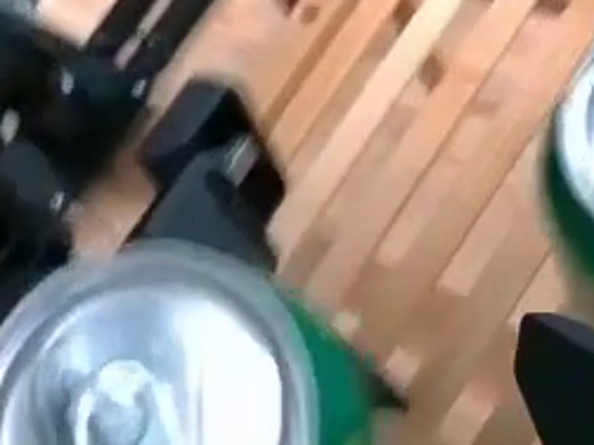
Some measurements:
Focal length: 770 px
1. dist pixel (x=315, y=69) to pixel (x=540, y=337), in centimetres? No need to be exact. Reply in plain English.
The Euclidean distance from pixel (x=315, y=69) to pixel (x=540, y=337) measures 24 cm.
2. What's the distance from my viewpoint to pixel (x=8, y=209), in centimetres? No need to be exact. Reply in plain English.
From where the picture was taken, pixel (x=8, y=209) is about 19 cm away.
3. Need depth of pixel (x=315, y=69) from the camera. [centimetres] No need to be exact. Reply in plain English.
The camera sees pixel (x=315, y=69) at a depth of 34 cm.
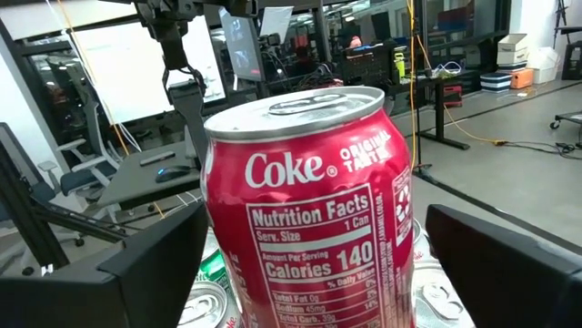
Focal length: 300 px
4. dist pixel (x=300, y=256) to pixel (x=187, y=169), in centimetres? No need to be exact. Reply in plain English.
The Euclidean distance from pixel (x=300, y=256) to pixel (x=187, y=169) measures 112 cm.
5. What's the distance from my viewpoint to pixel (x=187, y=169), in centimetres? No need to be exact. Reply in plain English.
From where the picture was taken, pixel (x=187, y=169) is about 111 cm away.
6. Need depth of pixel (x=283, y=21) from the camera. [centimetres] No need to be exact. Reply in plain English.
The camera sees pixel (x=283, y=21) at a depth of 306 cm.
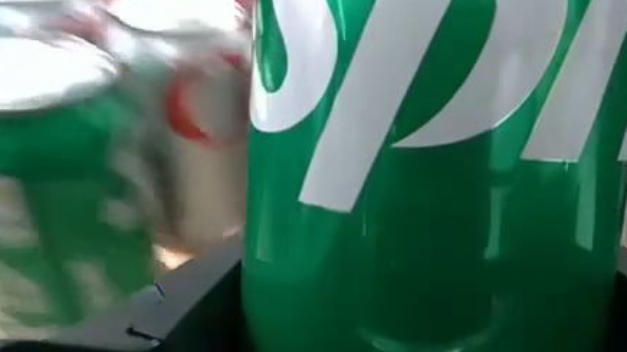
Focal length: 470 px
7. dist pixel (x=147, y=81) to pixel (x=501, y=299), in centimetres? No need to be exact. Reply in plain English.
The Euclidean distance from pixel (x=147, y=81) to pixel (x=501, y=299) measures 17 cm.
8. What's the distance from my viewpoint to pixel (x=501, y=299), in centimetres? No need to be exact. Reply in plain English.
From where the picture was taken, pixel (x=501, y=299) is about 6 cm away.
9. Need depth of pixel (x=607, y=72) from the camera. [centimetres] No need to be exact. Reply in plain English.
The camera sees pixel (x=607, y=72) at a depth of 6 cm.
